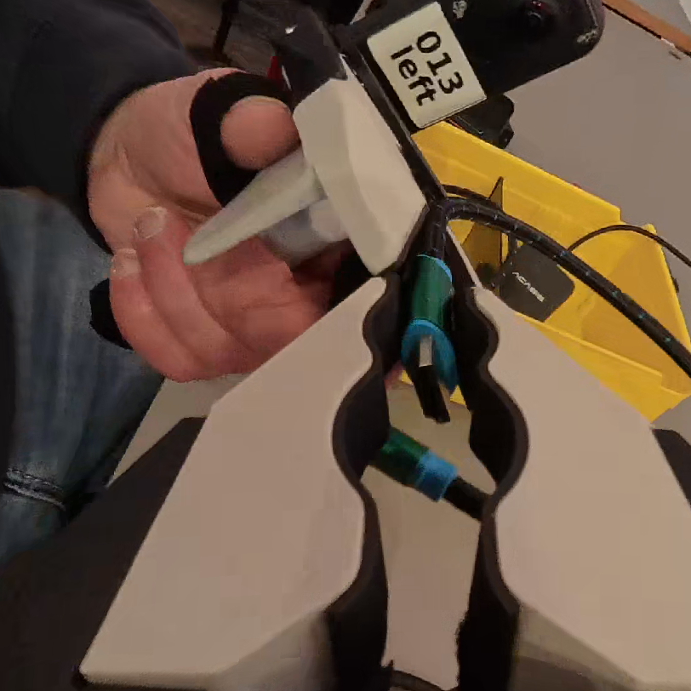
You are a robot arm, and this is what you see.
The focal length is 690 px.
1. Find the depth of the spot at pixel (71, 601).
~2.9 inches
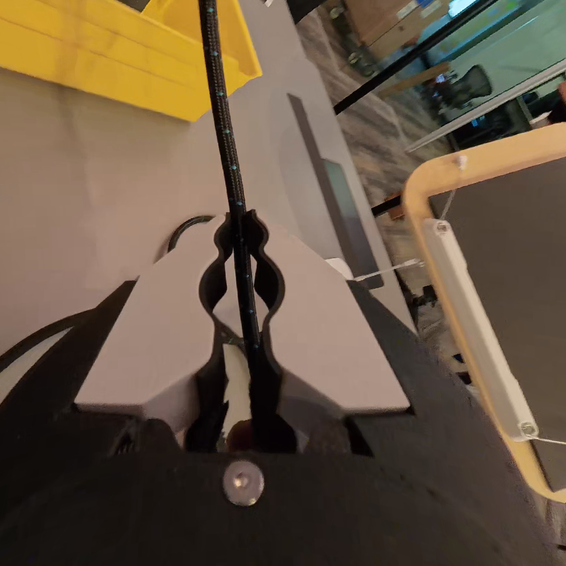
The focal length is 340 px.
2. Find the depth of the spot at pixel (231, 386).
~12.8 inches
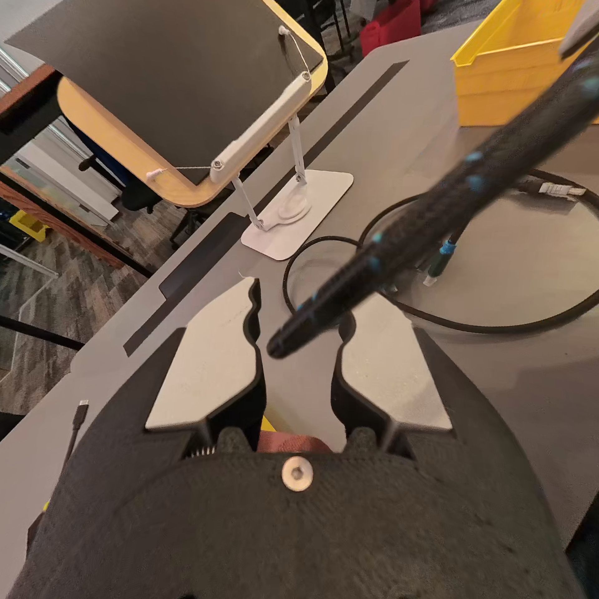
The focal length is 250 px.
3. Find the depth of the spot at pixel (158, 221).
~107.0 inches
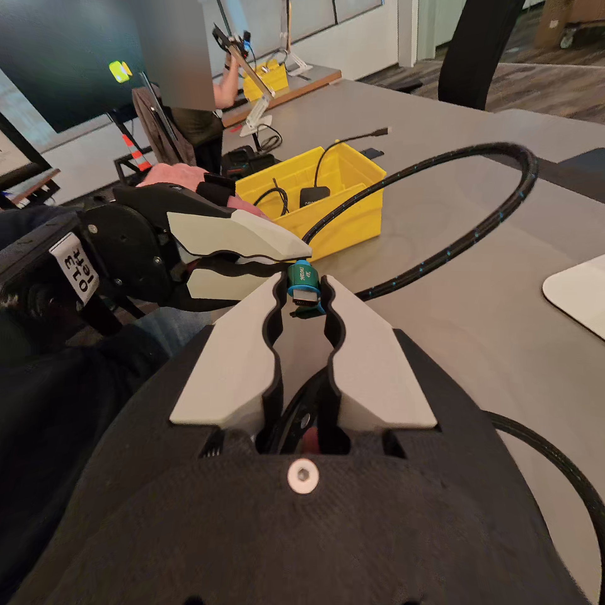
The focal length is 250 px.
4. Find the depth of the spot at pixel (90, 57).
~97.9 inches
